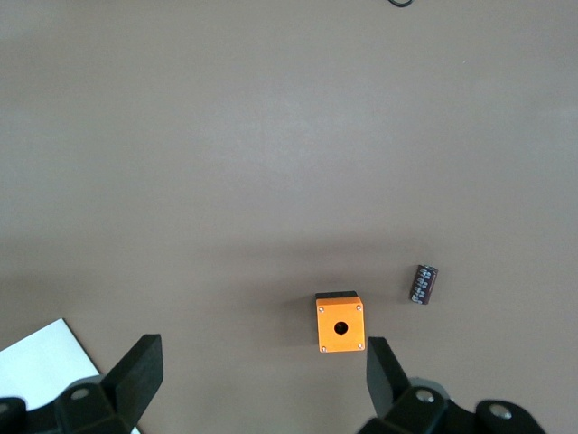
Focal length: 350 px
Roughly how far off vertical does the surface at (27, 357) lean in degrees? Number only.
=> 6
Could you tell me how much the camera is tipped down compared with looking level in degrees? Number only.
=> 83
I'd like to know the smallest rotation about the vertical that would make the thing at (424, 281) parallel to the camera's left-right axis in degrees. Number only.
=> 74
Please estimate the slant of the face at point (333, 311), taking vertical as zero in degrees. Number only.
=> 84
